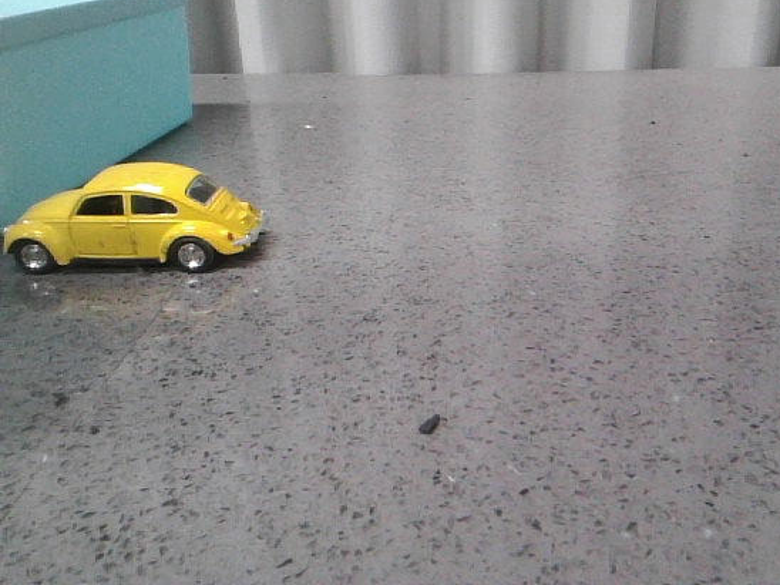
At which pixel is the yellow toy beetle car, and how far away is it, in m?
(137, 211), 0.301 m
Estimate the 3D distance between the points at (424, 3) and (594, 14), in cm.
18.0
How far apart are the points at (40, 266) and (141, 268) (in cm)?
4.3
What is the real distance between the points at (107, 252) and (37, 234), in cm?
2.8
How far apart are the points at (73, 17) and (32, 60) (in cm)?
4.2
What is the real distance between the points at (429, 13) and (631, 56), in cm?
22.1
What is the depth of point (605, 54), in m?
0.713
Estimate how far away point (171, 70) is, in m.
0.510
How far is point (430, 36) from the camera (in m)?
0.770
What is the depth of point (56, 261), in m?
0.307
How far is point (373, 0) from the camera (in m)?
0.696
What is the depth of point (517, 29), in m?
0.718
